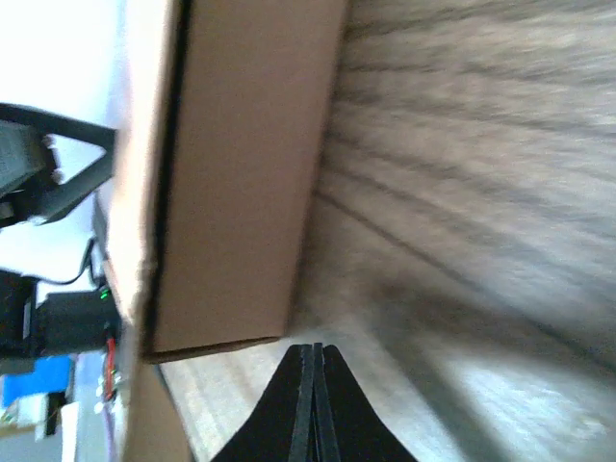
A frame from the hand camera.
The picture puts the spot at (155, 346) at a depth of 4.2 in.
In this image, the depth of the spot at (222, 267) is roughly 4.5 in.
Ranking the spot at (583, 16) and the spot at (21, 442) by depth, the farther comes out as the spot at (21, 442).
Taking depth into account, the spot at (222, 267) and the spot at (565, 286) are 3.4 in apart.
The camera depth at the spot at (565, 286) is 2.8 in.
The picture puts the spot at (551, 373) at a depth of 2.8 in.
The z-distance from the camera to the spot at (578, 91) is 2.8 in.
